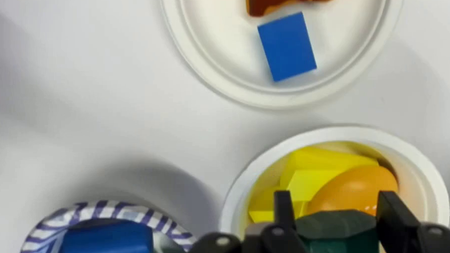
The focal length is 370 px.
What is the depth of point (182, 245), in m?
0.274
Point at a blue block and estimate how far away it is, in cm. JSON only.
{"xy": [282, 33], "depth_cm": 24.0}
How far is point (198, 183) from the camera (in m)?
0.299
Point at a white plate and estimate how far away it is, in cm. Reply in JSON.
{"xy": [351, 21], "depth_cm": 25.2}
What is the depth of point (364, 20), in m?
0.252
